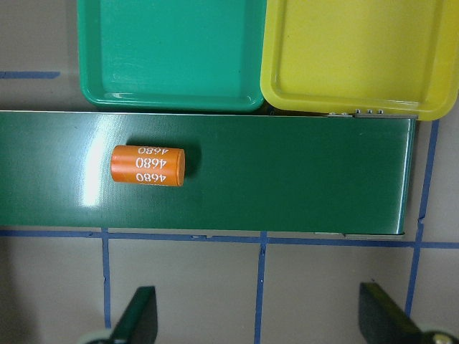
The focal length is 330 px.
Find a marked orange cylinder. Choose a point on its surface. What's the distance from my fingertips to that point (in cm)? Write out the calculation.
Where the fingertips would meet: at (255, 292), depth ≈ 16.0 cm
Marked orange cylinder: at (136, 164), depth ≈ 39.3 cm
Forward = object depth − fingertip depth = 39.3 − 16.0 = 23.3 cm
Right of the fingertips ≈ -12.3 cm
Down from the fingertips ≈ -6.7 cm
Straight-line distance = √(forward² + right² + down²) = √(23.3² + (-12.3)² + (-6.7)²) = 27.2 cm
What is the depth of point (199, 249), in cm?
51.6
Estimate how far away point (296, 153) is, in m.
0.417
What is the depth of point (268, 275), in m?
0.523
